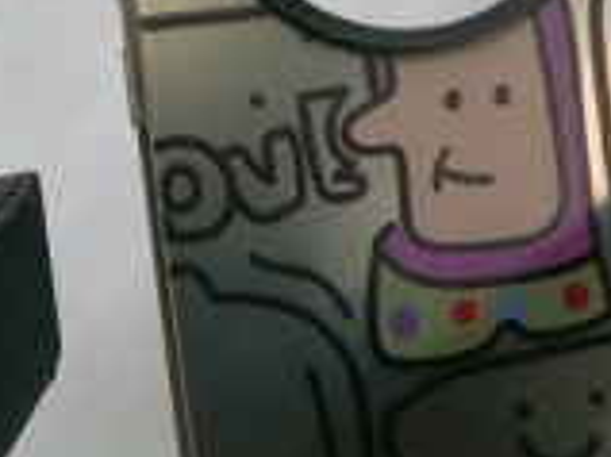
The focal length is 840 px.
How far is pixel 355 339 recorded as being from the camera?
0.302ft

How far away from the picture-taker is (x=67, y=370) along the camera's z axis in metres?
0.175

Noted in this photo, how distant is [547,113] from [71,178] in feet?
0.451

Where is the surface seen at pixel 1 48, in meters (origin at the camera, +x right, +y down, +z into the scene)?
(-0.078, -0.047, 0.219)

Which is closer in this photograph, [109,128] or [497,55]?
[497,55]

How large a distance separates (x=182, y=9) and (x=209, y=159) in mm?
17

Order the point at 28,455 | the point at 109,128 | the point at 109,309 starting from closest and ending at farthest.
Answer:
the point at 28,455 → the point at 109,309 → the point at 109,128

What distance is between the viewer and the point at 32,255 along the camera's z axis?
0.365 feet

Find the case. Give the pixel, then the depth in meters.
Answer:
(447, 312), 0.092 meters

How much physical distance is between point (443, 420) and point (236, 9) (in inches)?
1.99

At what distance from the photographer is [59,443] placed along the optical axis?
16.6cm

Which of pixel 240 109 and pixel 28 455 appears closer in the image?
pixel 240 109

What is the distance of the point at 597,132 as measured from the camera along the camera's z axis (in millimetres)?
92

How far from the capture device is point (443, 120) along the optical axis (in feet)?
0.299

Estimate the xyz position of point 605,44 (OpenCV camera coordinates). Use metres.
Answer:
(0.034, -0.021, 0.091)

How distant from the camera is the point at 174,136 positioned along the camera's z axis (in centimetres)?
9.1

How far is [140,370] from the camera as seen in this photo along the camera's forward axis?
0.178m
